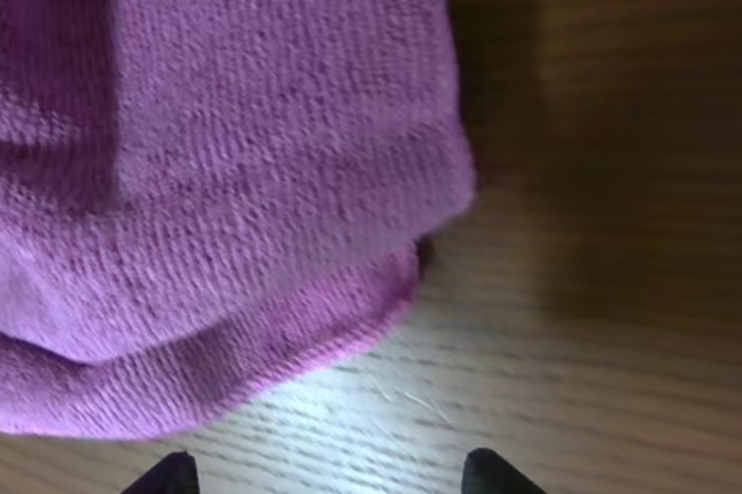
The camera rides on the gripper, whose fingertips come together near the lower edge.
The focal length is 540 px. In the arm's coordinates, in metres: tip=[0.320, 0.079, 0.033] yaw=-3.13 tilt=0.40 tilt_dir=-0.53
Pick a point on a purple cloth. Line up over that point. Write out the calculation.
Purple cloth: pixel (128, 184)
Going straight down, the gripper lands at: (385, 393)
Error right in the picture ≈ -0.039 m
Error up in the picture ≈ 0.052 m
Picture right, in the arm's axes = (cos(yaw), sin(yaw)) = (cos(-3.13), sin(-3.13)) = (-1.000, -0.012)
Picture up, in the arm's axes = (-sin(yaw), cos(yaw)) = (0.012, -1.000)
Move = error right * picture right + error up * picture up = -0.039 * (-1.000, -0.012) + 0.052 * (0.012, -1.000) = (0.040, -0.052) m
New position = tip + move = (0.320, 0.079) + (0.040, -0.052) = (0.360, 0.027) m
Distance to move = sqrt(0.040^2 + (-0.052)^2) = 0.066 m
Lined up before the move (within 0.02 m)? 0.066 >= 0.02, so no
